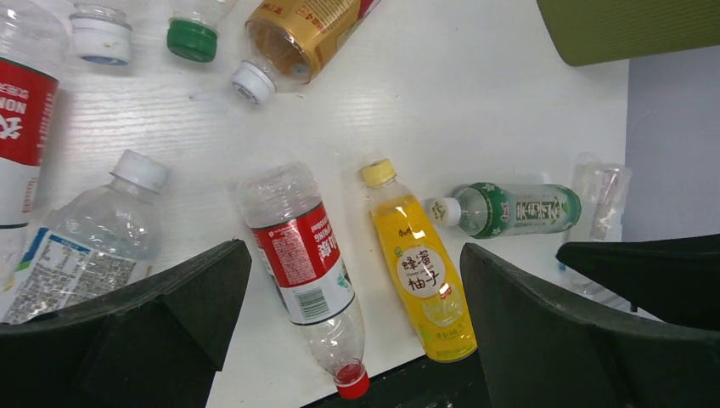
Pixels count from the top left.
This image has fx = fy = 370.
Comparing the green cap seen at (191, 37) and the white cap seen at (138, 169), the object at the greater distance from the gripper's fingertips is the green cap.
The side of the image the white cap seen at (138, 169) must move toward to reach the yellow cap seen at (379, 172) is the right.
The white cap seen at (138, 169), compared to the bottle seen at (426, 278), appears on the left side in the image.
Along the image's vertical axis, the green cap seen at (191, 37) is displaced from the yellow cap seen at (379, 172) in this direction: up.
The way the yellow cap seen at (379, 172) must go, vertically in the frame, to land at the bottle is down.
